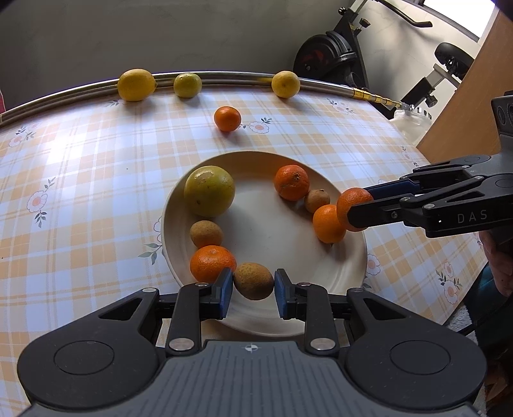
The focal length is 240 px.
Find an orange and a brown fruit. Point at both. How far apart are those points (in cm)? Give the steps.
Orange: pixel (209, 259), depth ≈ 17.3 cm
Brown fruit: pixel (253, 281), depth ≈ 14.4 cm
Offset across the image ≈ 3.4 cm
Depth offset = 17.3 - 14.4 = 2.9 cm
Distance = √(offset across the image² + depth offset²) = √(3.4² + 2.9²) = 4.5 cm
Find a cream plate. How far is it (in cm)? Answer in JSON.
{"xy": [269, 230], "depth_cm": 23.9}
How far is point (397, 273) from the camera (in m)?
0.246
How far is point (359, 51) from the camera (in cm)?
88.2
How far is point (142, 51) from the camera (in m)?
0.991
